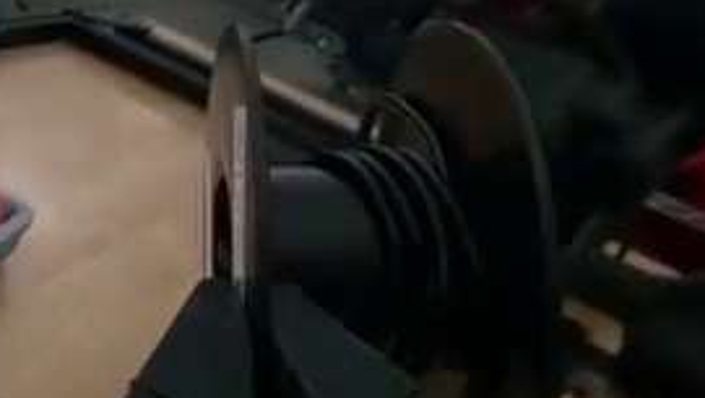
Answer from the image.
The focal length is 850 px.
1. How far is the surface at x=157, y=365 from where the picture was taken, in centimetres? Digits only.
7.8
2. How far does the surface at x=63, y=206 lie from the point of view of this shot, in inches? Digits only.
17.3
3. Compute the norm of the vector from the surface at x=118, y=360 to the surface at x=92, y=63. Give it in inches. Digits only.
15.4
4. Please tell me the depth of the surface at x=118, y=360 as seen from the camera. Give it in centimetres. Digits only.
34.3
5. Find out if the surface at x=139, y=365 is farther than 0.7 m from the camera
No
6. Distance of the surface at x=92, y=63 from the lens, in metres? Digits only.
0.671
